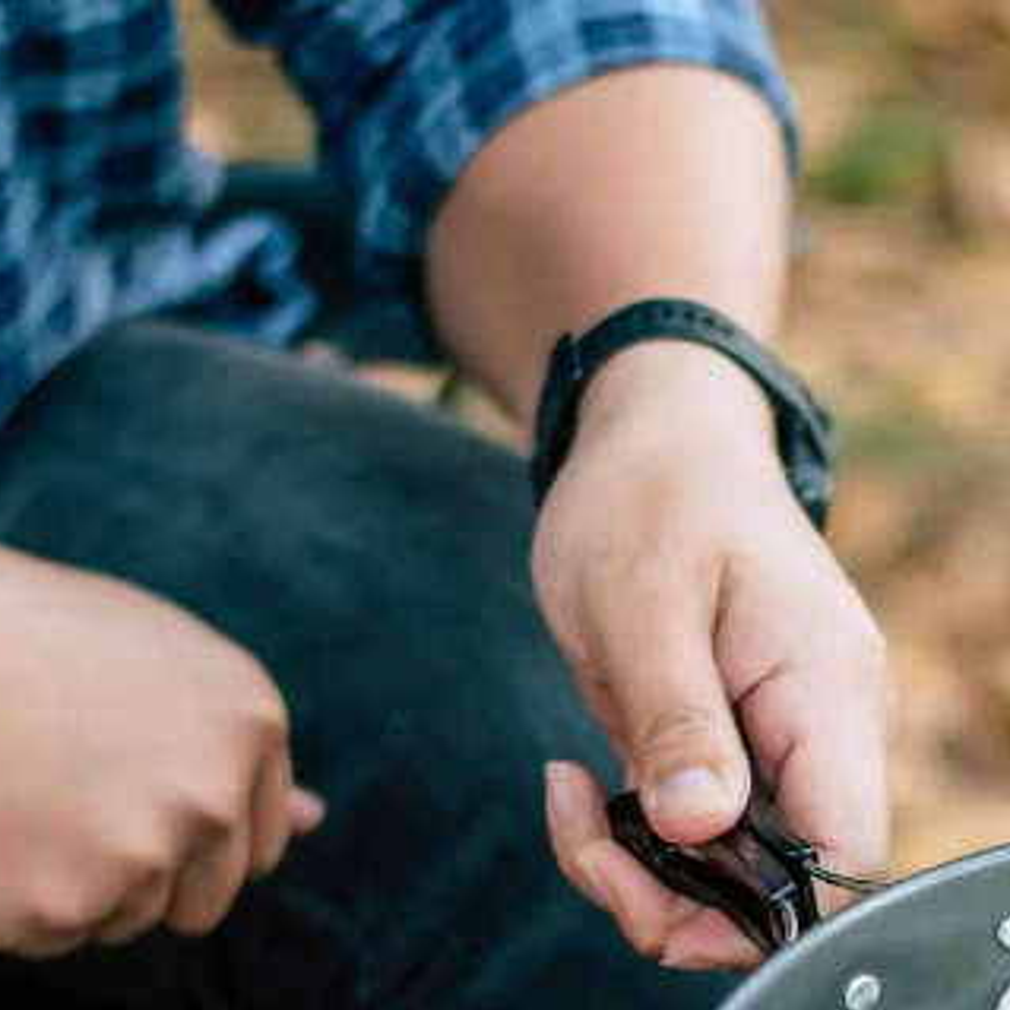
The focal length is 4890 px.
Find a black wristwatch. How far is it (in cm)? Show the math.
Pixel: (713, 337)
Opposite edges: (549, 359), (831, 425)
Size in the image = sqrt((831 - 549)**2 + (425 - 359)**2) = 290 px
True size ~ 7.7 cm
Distance from the camera = focal length * true size / size in the image = 4890 * 7.7 / 290 = 129.8 cm
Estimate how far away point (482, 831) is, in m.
1.35
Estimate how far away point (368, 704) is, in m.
1.36
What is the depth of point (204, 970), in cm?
139.2
